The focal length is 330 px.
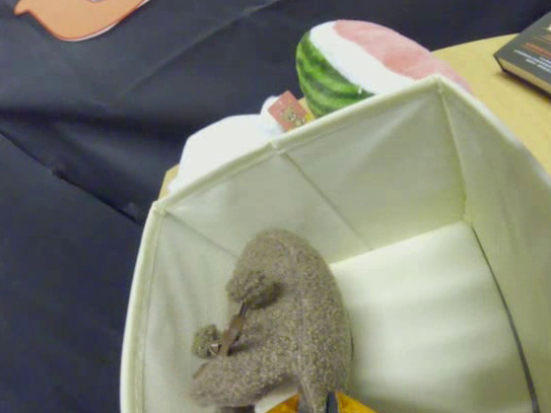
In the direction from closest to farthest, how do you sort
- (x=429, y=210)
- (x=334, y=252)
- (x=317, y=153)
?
(x=317, y=153) < (x=429, y=210) < (x=334, y=252)

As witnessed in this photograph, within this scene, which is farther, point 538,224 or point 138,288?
point 138,288

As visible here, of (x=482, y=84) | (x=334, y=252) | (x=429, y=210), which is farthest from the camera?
(x=482, y=84)

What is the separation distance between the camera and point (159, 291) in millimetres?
168

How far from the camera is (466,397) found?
0.478 feet

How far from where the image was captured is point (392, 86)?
0.24 m

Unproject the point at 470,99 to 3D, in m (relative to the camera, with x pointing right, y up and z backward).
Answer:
(0.082, 0.058, -0.120)

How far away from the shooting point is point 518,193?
0.11m

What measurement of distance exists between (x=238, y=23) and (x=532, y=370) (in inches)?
26.94

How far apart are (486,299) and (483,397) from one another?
0.262 feet

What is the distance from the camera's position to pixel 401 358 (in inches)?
7.54

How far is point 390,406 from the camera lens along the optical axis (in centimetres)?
17.0

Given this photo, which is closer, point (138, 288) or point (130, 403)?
point (130, 403)

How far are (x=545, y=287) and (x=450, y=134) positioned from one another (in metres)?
0.11

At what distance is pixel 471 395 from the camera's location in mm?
145

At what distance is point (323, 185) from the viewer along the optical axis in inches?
7.95

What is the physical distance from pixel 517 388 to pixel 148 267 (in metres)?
0.24

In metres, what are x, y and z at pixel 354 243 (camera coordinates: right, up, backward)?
(0.063, -0.033, -0.254)

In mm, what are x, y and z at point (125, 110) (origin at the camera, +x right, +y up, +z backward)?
(-336, 251, -636)

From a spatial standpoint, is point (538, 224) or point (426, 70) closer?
point (538, 224)

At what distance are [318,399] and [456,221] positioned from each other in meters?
0.20

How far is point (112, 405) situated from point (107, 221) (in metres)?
0.53

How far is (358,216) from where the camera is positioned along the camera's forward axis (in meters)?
0.23
